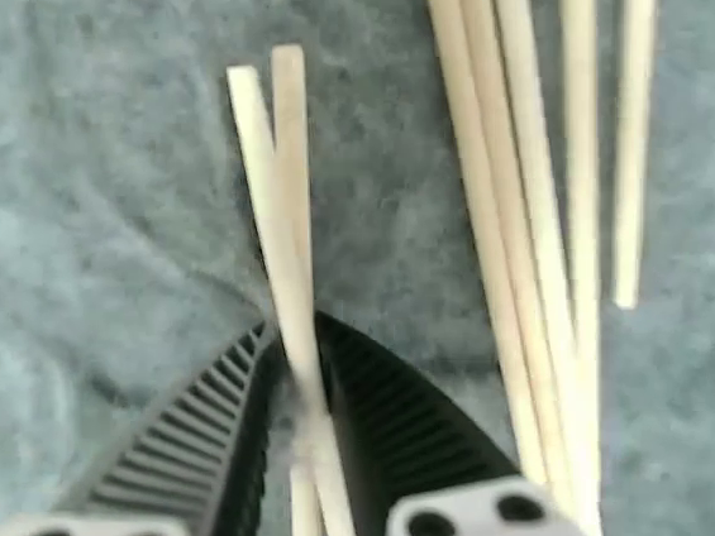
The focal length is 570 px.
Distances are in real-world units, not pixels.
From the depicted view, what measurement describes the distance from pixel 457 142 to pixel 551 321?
0.049 metres

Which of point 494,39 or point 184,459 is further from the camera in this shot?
point 494,39

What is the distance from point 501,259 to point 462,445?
0.180ft

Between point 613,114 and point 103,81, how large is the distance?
0.110 m

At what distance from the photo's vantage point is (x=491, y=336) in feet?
0.461

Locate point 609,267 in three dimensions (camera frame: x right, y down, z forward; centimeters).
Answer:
(6.0, 0.0, 13.8)

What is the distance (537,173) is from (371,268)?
43 millimetres

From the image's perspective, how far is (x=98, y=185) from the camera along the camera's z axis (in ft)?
0.405

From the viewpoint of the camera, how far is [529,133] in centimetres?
12.6

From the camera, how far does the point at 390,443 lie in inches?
3.66

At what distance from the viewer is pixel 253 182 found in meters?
0.121

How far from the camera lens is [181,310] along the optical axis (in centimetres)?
13.2

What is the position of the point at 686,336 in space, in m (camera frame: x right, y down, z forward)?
(0.081, 0.017, 0.143)

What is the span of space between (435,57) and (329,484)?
0.322 feet

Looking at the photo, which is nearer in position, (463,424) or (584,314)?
(463,424)

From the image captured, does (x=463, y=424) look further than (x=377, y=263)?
No

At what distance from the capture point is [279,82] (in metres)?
0.121

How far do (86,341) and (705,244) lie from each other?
0.482 feet

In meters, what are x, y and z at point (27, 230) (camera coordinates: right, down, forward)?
(-0.072, -0.008, 0.124)

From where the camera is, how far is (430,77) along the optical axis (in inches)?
4.84

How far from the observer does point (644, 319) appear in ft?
0.463
